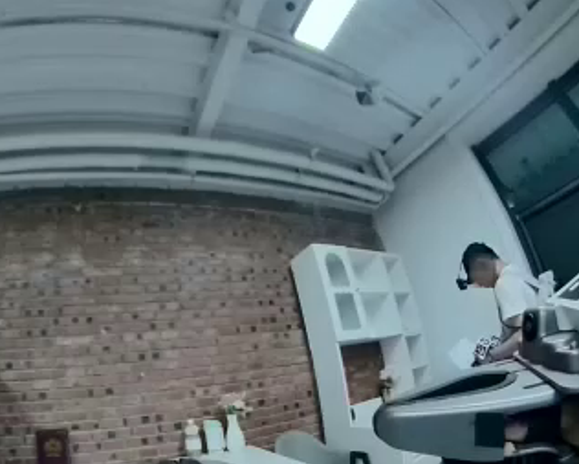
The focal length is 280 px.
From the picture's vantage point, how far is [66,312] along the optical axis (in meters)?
1.143

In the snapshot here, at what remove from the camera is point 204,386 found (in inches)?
53.82

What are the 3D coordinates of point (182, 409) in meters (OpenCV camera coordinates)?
(-0.534, 0.961, 1.220)

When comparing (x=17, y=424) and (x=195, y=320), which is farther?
(x=195, y=320)

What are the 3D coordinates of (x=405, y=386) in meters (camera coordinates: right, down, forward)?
(0.970, 1.089, 2.001)

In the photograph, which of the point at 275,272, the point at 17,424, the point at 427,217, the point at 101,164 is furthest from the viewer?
the point at 427,217

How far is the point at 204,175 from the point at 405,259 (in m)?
2.058

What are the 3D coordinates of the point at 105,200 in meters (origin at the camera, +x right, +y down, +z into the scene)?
(-1.219, -0.288, 1.676)

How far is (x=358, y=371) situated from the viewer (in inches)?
80.44

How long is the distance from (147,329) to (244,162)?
1380 mm

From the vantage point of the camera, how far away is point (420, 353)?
2.262 meters

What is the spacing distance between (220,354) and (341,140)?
2.214m

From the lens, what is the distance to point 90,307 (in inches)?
48.77

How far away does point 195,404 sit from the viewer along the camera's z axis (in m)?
1.278

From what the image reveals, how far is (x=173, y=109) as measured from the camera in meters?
1.921

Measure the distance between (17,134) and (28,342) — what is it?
1.516m

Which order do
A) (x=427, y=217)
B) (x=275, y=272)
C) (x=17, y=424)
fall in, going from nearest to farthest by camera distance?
(x=17, y=424) < (x=275, y=272) < (x=427, y=217)

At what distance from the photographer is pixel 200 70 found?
177.9cm

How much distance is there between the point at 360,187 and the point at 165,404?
245.6cm

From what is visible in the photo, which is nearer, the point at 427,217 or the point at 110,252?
the point at 110,252

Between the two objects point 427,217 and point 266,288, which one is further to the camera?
point 427,217

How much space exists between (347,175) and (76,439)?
8.867 feet

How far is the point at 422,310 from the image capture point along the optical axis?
2.632 metres
